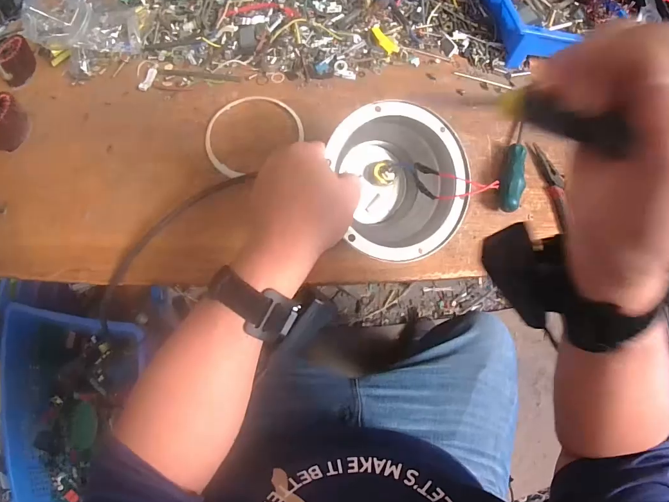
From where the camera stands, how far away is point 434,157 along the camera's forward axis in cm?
36.3

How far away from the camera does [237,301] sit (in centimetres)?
26.0

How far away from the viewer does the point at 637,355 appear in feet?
0.53

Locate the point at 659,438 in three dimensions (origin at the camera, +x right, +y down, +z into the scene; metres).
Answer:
(0.215, 0.140, 0.181)

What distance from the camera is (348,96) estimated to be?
45.3cm

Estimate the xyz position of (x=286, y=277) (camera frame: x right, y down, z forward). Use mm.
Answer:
(-33, 18, 272)

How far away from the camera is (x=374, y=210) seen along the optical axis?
1.335 feet

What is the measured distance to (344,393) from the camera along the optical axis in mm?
514

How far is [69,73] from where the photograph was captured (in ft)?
1.32

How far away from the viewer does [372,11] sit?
46.9cm

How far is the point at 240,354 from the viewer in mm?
270
